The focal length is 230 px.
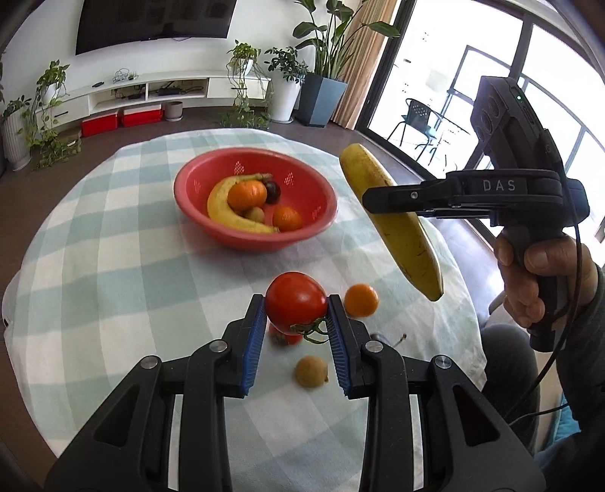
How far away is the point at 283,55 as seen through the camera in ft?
5.208

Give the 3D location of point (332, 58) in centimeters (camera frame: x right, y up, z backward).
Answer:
(35.0, 170.1, -165.1)

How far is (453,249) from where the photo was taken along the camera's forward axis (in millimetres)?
1345

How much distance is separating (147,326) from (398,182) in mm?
1991

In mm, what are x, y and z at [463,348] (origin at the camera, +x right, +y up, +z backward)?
(229, -144, -231)

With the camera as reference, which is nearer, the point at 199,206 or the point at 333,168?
the point at 199,206

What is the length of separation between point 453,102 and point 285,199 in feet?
9.898

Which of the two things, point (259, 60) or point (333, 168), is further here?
point (259, 60)

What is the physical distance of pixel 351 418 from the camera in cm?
15.9

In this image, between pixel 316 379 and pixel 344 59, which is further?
pixel 344 59

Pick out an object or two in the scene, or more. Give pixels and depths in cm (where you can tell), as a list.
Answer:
- red bowl (212, 223): 20.2 cm
- small brown fruit (311, 371): 16.8 cm
- blurred red fruit (282, 338)
- red tomato (295, 301): 10.9 cm

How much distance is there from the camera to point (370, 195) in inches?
6.26

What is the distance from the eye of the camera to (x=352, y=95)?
7.055 feet

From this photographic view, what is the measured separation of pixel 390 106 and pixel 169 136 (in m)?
2.810

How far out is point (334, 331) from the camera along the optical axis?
0.097 metres

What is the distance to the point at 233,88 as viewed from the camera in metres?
1.536

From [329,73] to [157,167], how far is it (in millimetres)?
2107

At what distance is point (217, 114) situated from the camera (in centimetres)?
181.0
